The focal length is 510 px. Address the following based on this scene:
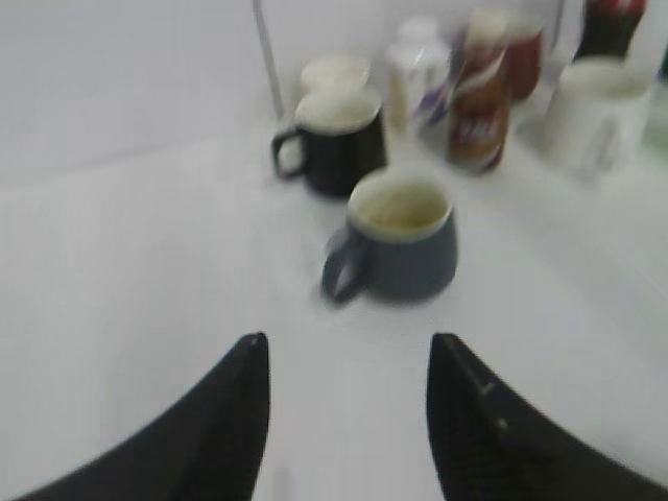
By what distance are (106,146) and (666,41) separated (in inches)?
29.84

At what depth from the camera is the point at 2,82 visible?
0.514 m

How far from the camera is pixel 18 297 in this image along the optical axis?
1.504 ft

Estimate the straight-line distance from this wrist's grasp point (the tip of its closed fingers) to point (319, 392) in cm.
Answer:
25.3

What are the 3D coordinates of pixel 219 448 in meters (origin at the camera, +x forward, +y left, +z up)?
(0.078, 0.017, -0.033)

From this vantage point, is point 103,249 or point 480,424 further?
point 103,249

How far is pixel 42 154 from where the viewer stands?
1.886 ft

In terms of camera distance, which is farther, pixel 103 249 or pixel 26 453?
pixel 103 249

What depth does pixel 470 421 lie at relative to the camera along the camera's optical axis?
0.285ft

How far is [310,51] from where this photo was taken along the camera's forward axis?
0.595m

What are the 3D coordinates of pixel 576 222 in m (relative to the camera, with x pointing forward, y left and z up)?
(0.461, -0.216, 0.009)

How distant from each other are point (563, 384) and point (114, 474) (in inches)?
13.49

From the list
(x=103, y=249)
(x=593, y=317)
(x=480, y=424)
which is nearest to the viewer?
(x=480, y=424)

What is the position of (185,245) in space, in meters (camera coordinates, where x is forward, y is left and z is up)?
(0.488, 0.141, -0.012)

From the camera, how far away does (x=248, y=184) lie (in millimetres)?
550

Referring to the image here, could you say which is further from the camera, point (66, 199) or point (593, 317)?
point (66, 199)

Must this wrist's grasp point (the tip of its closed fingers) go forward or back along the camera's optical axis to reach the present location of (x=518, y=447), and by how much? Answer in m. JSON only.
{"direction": "back", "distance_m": 0.047}

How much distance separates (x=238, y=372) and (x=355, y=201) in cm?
30.4

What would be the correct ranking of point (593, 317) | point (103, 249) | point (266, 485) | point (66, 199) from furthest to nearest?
1. point (66, 199)
2. point (103, 249)
3. point (593, 317)
4. point (266, 485)

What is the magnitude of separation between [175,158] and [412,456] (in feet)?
1.403

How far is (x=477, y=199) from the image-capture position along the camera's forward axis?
1.631 feet

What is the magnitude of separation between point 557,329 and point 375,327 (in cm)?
13.4

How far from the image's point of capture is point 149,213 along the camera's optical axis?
529 millimetres

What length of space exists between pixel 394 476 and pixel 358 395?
0.059 metres

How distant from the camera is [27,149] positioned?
0.565 metres

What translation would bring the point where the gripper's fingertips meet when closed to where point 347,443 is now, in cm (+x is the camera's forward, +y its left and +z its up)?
(21.3, -0.6, -10.0)

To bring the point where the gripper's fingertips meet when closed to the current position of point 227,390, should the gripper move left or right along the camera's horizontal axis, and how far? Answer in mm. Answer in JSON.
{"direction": "left", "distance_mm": 21}
